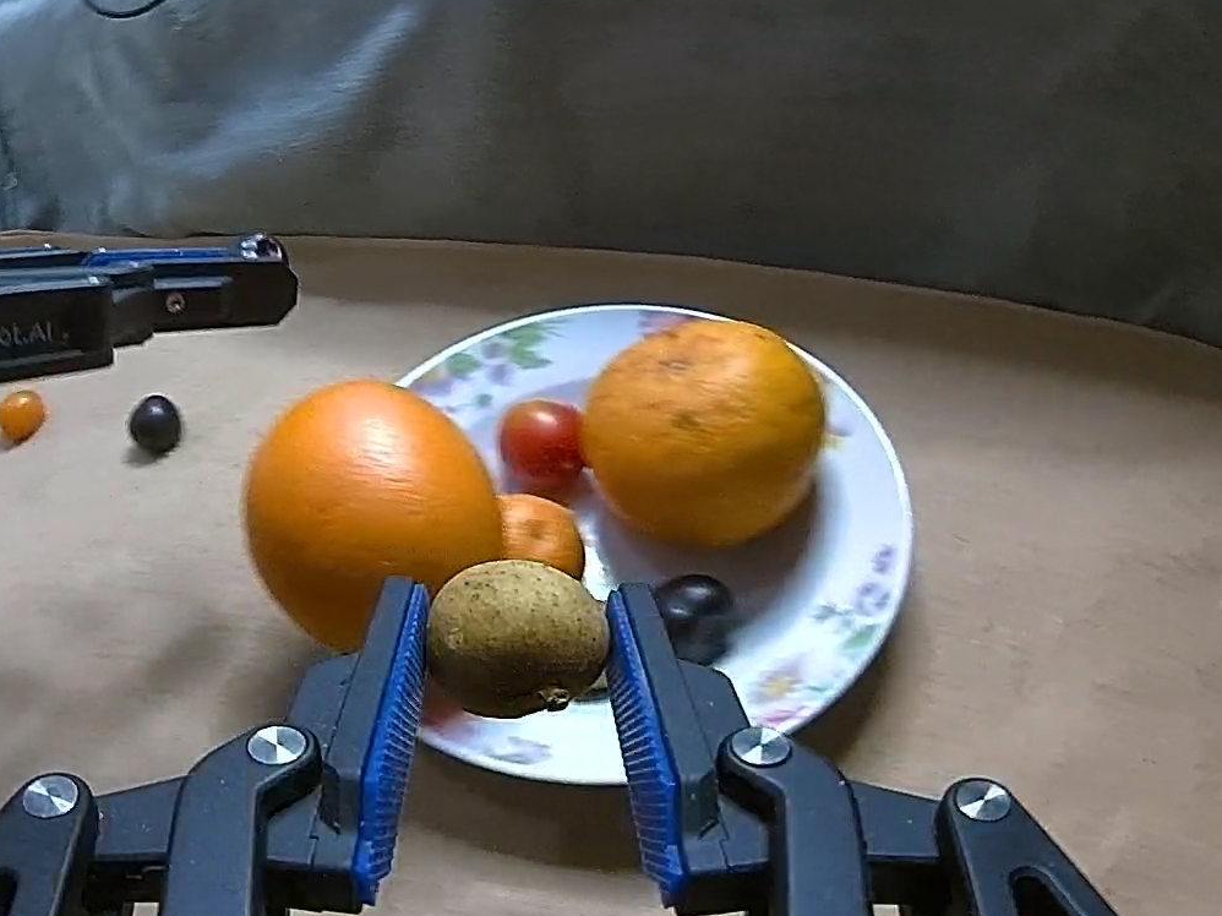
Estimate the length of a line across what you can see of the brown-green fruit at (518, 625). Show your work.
Actual size ≈ 2.7 cm
Edge pixels: (518, 560), (518, 718)
Apparent size = 718 − 560 = 158 px
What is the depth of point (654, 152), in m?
0.29
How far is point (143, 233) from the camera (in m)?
0.44
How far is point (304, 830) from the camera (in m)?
0.07
